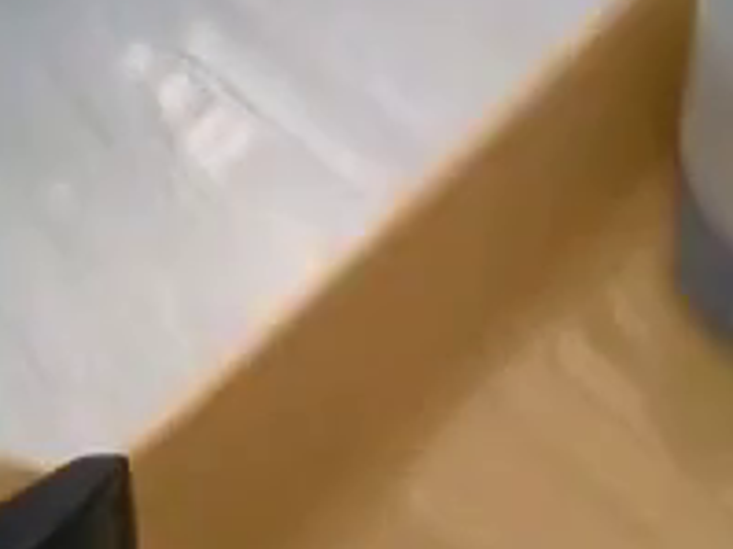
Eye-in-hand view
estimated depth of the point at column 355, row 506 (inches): 10.9
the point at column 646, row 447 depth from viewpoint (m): 0.273
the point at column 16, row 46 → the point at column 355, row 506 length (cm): 17.4
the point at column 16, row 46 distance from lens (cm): 35.5
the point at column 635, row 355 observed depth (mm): 282
